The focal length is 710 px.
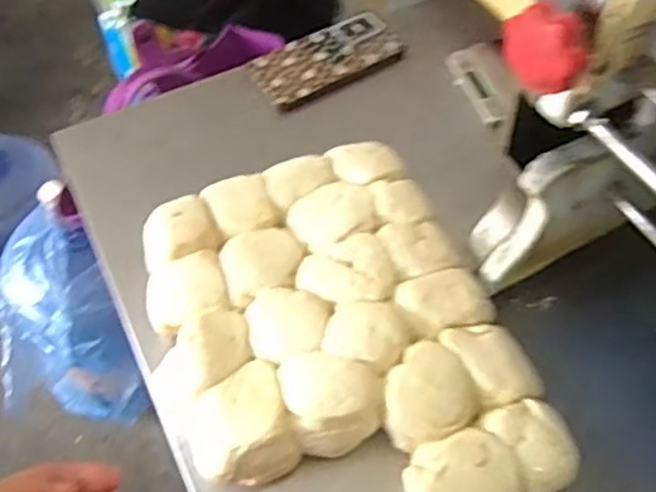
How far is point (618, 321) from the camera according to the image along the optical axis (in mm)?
638

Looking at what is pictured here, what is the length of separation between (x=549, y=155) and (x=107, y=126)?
1.455 feet

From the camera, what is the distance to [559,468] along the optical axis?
509mm

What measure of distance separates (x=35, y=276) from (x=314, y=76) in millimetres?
608

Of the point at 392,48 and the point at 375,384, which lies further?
the point at 392,48

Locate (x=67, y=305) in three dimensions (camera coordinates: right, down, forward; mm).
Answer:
(-389, 86, 1045)

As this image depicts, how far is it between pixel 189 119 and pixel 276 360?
12.12 inches

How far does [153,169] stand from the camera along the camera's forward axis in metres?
0.733

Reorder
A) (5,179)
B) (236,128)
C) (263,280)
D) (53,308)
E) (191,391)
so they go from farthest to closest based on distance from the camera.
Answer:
(5,179) → (53,308) → (236,128) → (263,280) → (191,391)

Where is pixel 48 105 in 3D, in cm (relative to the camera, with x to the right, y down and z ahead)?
(-79.1, -39.9, 192.1)

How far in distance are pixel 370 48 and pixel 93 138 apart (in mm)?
312

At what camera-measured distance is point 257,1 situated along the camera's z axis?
0.988 meters

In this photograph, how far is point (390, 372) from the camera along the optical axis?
20.80 inches

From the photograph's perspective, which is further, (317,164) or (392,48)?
(392,48)

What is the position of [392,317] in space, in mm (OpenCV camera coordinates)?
(48, 52, 553)

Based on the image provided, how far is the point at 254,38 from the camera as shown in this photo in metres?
1.001

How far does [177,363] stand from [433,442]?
7.69 inches

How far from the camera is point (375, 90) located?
75.6 cm

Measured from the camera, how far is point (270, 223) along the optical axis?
600mm

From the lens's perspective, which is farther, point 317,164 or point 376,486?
point 317,164

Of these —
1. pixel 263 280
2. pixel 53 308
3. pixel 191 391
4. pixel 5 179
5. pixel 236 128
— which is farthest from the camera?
pixel 5 179

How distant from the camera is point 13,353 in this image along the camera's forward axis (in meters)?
1.171

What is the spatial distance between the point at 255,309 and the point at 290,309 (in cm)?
2.8
